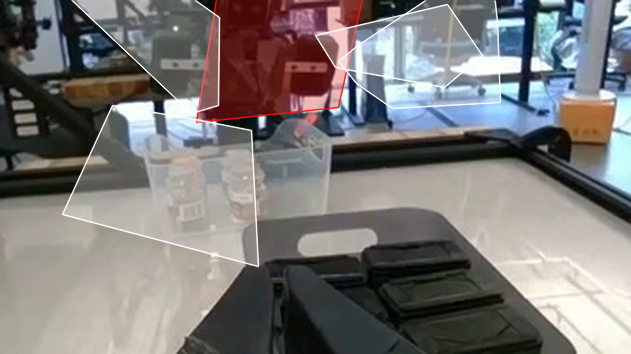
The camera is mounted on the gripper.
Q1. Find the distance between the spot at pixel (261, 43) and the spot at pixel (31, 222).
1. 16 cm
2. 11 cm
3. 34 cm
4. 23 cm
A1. 3

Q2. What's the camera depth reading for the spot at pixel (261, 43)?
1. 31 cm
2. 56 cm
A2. 2

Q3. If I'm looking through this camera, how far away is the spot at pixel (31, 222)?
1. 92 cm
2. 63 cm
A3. 2

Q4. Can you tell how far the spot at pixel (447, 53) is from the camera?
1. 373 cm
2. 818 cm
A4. 1

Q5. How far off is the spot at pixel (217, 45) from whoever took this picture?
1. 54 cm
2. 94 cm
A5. 1

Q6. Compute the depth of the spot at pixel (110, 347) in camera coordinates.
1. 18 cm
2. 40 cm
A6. 2

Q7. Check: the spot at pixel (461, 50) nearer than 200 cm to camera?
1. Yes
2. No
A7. 2

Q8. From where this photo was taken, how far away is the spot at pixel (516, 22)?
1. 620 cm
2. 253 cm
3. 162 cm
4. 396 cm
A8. 4

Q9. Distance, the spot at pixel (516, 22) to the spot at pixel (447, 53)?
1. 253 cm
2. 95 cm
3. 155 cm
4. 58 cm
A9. 4

